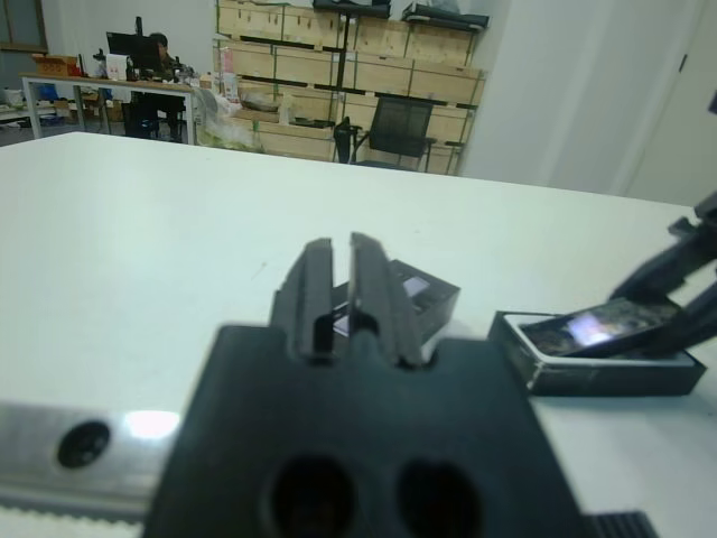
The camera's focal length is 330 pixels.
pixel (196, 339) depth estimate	0.20 m
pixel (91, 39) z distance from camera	3.40 m
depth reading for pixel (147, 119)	3.05 m
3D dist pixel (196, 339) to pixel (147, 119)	3.64 m
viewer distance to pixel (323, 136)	3.00 m
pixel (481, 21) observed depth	2.86 m
